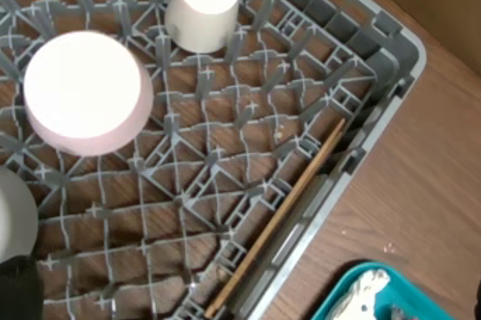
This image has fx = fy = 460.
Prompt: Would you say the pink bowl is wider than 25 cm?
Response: nope

